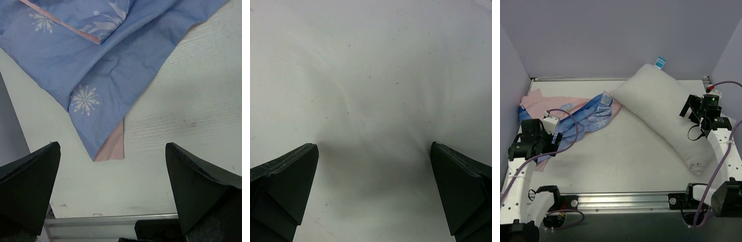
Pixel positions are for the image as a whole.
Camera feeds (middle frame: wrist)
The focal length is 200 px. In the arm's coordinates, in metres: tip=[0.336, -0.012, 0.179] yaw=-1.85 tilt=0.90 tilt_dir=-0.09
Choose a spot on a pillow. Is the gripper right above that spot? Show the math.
Pillow: pixel (375, 76)
Spot straight below the gripper: (370, 146)
Error right in the image ≈ 0.005 m
Error up in the image ≈ 0.050 m
Image right, in the arm's axes = (cos(yaw), sin(yaw)) = (cos(-1.85), sin(-1.85)) = (-0.276, -0.961)
Image up, in the arm's axes = (-sin(yaw), cos(yaw)) = (0.961, -0.276)
Move = error right × image right + error up × image up = 0.005 × (-0.276, -0.961) + 0.050 × (0.961, -0.276) = (0.047, -0.019) m
Target = tip + move = (0.336, -0.012) + (0.047, -0.019) = (0.383, -0.031) m
Distance to move = √(0.047² + (-0.019)²) = 0.051 m
Lined up (within 0.02 m)? 0.051 ≥ 0.02, so no
